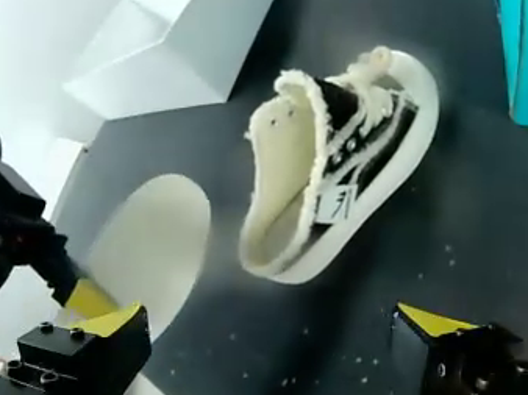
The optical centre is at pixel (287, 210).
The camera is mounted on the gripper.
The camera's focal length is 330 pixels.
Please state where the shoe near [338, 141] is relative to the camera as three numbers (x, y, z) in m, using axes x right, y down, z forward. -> (0.046, -0.039, 0.231)
